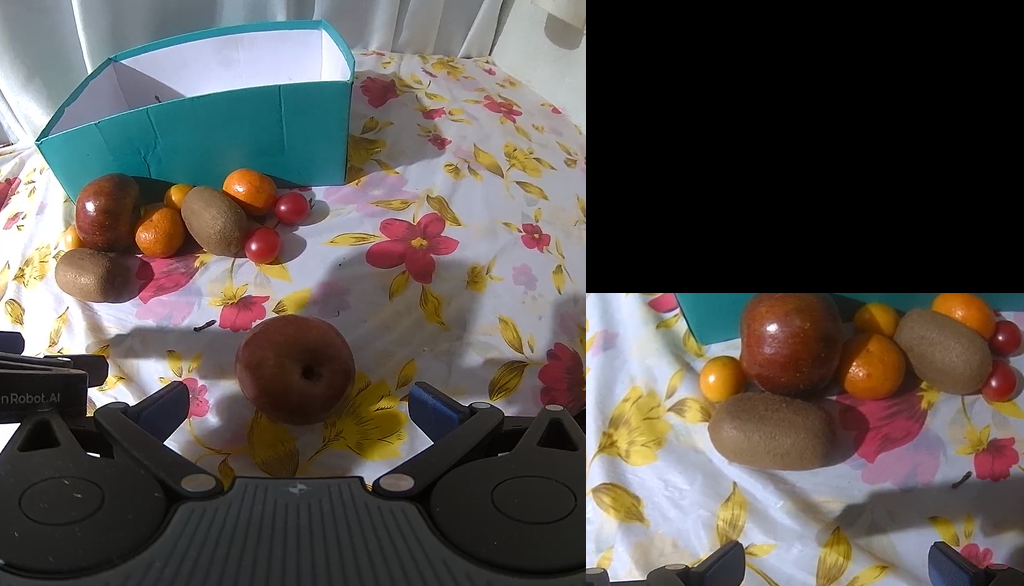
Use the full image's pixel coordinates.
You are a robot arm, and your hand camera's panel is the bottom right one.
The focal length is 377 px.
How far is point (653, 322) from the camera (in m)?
0.267
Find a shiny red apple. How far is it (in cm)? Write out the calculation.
Position in the image: (790, 342)
Opposite edges: (740, 339), (843, 341)
Size in pixels = sqrt((843 - 740)^2 + (341 - 339)^2) = 103 px
Real size: about 5.8 cm
Depth = focal length * real size / size in pixels = 377 * 5.8 / 103 = 21.2 cm
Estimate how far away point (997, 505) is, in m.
0.220
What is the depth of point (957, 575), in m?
0.110
